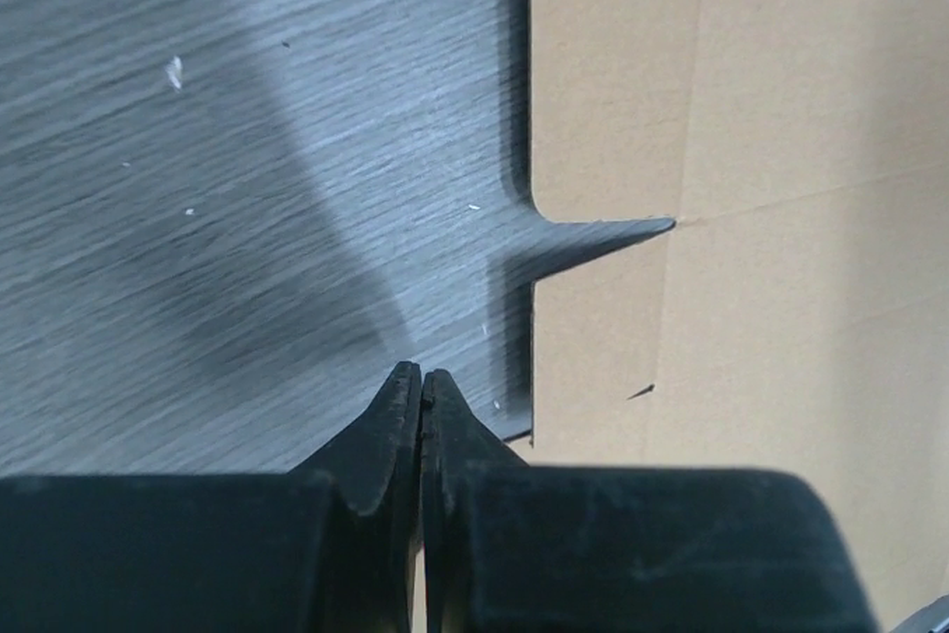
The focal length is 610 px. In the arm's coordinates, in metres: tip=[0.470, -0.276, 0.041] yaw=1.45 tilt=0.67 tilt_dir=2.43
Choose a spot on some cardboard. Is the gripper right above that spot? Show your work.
Cardboard: pixel (776, 101)
Spot straight below the gripper: (395, 349)
Offset right in the image ≈ 0.124 m
Offset up in the image ≈ 0.063 m
Image right, in the arm's axes = (cos(yaw), sin(yaw)) = (cos(1.45), sin(1.45)) = (0.121, 0.993)
Image up, in the arm's axes = (-sin(yaw), cos(yaw)) = (-0.993, 0.121)
Move = offset right × image right + offset up × image up = 0.124 × (0.121, 0.993) + 0.063 × (-0.993, 0.121) = (-0.048, 0.131) m
Target = tip + move = (0.470, -0.276) + (-0.048, 0.131) = (0.422, -0.145) m
Distance to move = √((-0.048)² + 0.131²) = 0.140 m
Lined up (within 0.02 m)? 0.140 ≥ 0.02, so no
